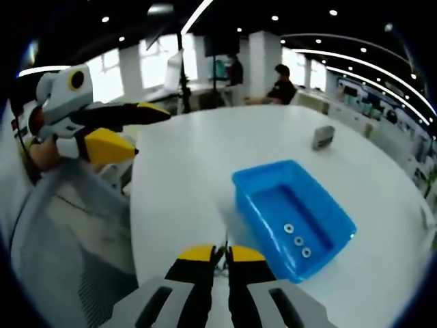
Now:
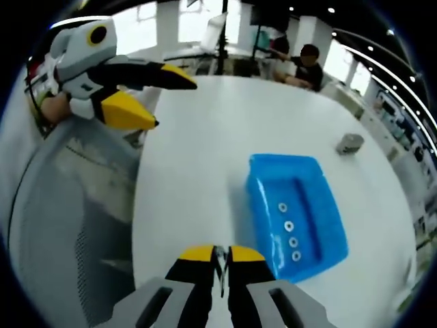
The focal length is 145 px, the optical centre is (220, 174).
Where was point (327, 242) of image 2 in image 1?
[332, 229]
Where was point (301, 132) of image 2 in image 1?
[274, 143]
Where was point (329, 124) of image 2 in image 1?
[299, 127]
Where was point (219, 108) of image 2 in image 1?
[193, 142]
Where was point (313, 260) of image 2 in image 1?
[325, 250]
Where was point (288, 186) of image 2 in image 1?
[276, 193]
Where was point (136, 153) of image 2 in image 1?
[124, 198]
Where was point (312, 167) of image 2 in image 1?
[293, 168]
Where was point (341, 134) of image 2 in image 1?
[311, 131]
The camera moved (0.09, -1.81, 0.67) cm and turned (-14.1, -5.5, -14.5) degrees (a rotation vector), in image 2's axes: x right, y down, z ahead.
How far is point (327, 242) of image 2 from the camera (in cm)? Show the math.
Same point in image 1: (332, 229)
Lens distortion: too large to triangulate
Estimated depth ~ 15.2 cm
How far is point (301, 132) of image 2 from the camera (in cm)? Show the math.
Same point in image 1: (274, 143)
Lens distortion: too large to triangulate
Estimated depth ~ 34.3 cm
